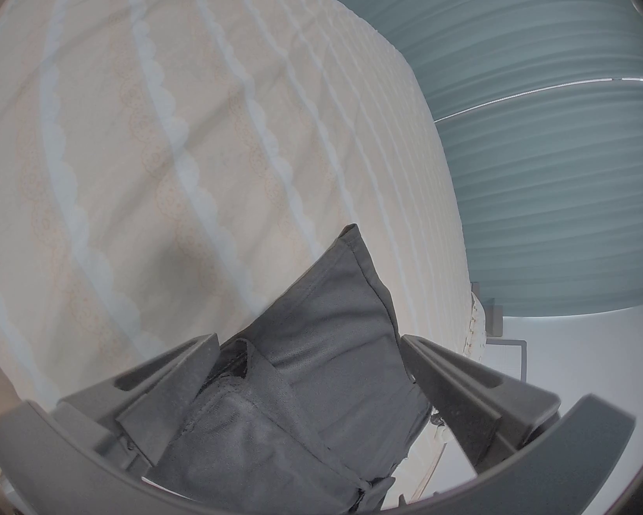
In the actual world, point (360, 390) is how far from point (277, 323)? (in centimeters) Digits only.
16.3

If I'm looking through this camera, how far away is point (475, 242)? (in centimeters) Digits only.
132.0

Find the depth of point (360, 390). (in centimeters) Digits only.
23.2

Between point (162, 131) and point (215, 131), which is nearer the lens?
point (162, 131)

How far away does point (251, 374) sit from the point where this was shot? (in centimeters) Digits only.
13.6

